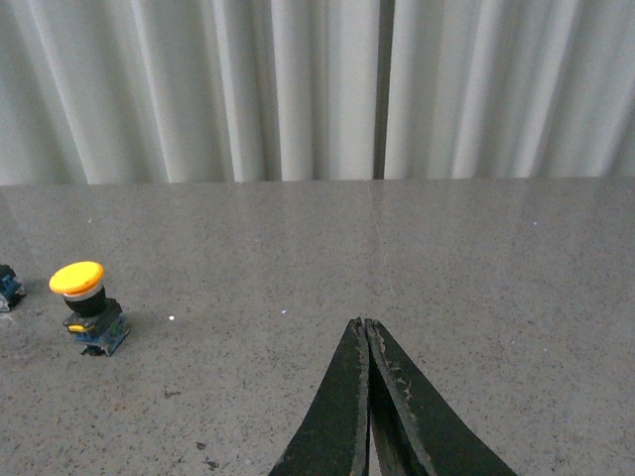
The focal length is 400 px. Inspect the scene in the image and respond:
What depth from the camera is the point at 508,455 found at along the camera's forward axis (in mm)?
260

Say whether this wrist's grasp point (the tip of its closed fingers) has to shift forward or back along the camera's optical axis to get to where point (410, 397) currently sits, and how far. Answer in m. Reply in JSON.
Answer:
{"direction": "back", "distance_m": 0.031}

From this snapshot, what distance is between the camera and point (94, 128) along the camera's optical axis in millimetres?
656

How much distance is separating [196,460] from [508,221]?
0.482 metres

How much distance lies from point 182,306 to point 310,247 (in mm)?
170

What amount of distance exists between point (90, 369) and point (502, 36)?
26.59 inches

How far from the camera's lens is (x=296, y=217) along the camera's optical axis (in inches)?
22.22

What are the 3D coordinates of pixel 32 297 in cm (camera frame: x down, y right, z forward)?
(5.8, -30.3, 41.5)

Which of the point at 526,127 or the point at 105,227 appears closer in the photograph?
the point at 105,227

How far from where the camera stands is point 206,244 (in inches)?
19.82

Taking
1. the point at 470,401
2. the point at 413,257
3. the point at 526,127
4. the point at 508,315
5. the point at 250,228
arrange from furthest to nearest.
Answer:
the point at 526,127 → the point at 250,228 → the point at 413,257 → the point at 508,315 → the point at 470,401

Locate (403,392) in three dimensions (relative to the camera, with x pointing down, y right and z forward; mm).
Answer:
(27, 15, 71)

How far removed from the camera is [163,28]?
1.912ft

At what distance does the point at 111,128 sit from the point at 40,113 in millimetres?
125

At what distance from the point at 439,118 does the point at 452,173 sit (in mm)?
101

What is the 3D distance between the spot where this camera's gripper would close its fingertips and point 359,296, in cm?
31.2

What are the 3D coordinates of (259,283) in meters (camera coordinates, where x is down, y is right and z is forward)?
(0.044, -0.063, 0.430)

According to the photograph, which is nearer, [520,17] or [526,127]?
[520,17]

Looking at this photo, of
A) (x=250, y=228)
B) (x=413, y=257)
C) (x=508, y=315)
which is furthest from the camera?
(x=250, y=228)

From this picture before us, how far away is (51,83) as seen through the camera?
2.075 feet

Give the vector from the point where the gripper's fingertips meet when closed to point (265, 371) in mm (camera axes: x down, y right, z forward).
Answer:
(84, -51, 225)

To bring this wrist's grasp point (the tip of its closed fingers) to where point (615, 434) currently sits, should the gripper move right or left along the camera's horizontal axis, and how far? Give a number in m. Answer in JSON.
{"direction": "right", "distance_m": 0.199}

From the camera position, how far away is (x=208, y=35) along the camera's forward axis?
0.606 meters

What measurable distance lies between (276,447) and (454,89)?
0.593 metres

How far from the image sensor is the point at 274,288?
42.3cm

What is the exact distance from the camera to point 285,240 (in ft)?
1.668
